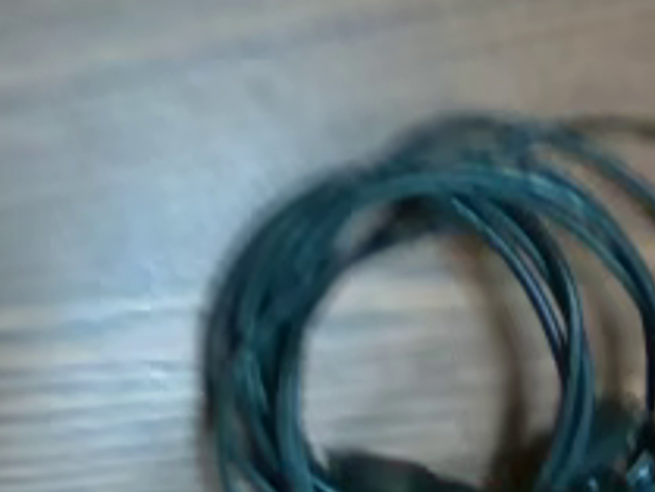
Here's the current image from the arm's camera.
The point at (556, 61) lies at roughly 33 cm from the camera.
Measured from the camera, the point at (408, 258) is 31 cm away.
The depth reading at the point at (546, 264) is 31 cm.
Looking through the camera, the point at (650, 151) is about 34 cm away.
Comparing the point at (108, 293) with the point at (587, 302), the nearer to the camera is the point at (108, 293).
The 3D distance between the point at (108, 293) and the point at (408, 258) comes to 9 cm.
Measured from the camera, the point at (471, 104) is 32 cm away.
